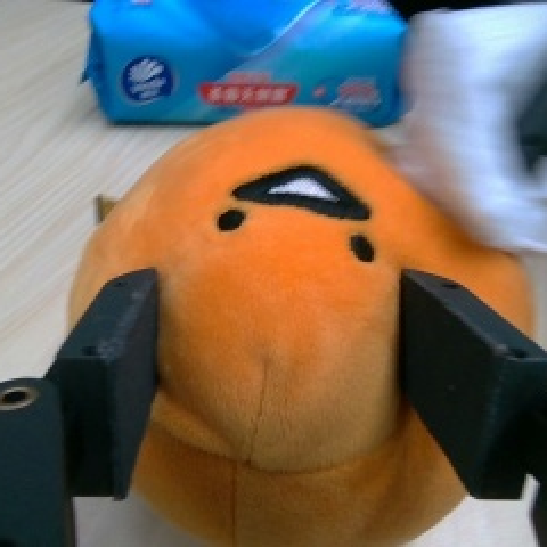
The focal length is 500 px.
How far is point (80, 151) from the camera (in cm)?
30.4
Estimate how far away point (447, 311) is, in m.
0.078
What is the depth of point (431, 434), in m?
0.083
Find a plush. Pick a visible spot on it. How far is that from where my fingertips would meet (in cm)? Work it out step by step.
Where the fingertips would meet: pixel (276, 306), depth ~ 11.4 cm
Plush: pixel (276, 222), depth ~ 9.2 cm
Forward = object depth - fingertip depth = 9.2 - 11.4 = -2.2 cm
Right of the fingertips ~ -0.2 cm
Down from the fingertips ~ -1.7 cm
Straight-line distance = sqrt(forward**2 + right**2 + down**2) = sqrt((-2.2)**2 + (-0.2)**2 + (-1.7)**2) = 2.8 cm
